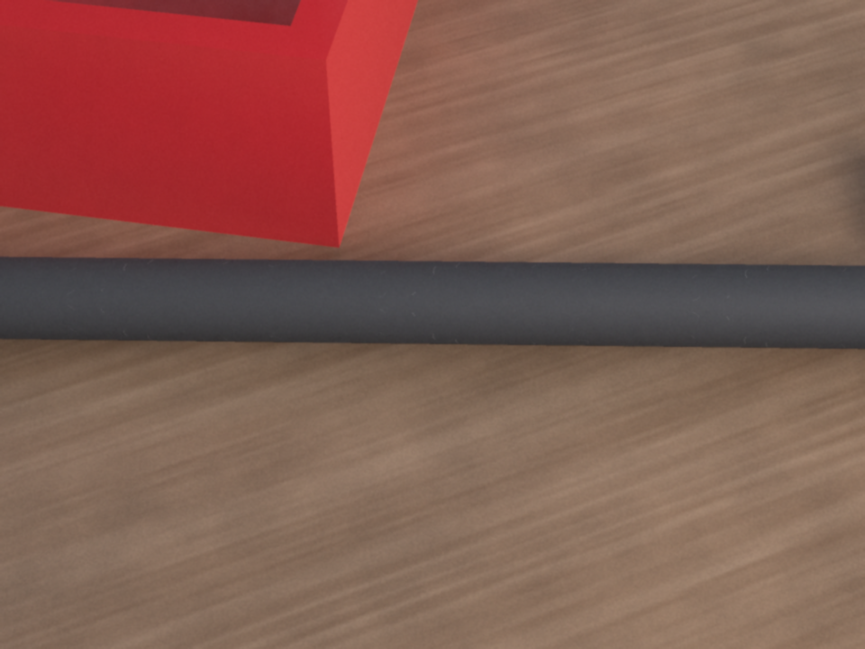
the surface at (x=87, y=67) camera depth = 50cm.
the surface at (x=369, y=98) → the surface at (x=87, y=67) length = 10cm.
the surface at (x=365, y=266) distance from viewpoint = 49cm.
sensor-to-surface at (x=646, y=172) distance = 56cm.
